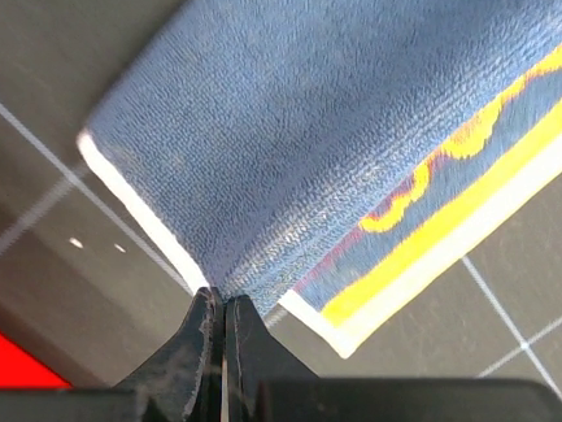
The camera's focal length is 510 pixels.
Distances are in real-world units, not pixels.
Tell me how far it is between point x=195, y=346 and point x=186, y=247.
Answer: Just about 9.6 centimeters.
what is distance of point x=218, y=49 to the camera
Answer: Point x=218, y=49 sits about 18.5 centimeters away.
Estimate the camera's range to point x=230, y=261.
Answer: The camera is 15.8 centimeters from point x=230, y=261.
depth check: point x=186, y=247 vs point x=421, y=222, which is farther
Answer: I'd go with point x=421, y=222.
Find the distance between point x=148, y=37 and the camera.
Answer: The camera is 18.4 centimeters from point x=148, y=37.
What's the depth to point x=195, y=346?
Answer: 9.6 centimeters from the camera.
From where this photo was taken, how far away is point x=164, y=225?
Answer: The camera is 19.0 centimeters from point x=164, y=225.
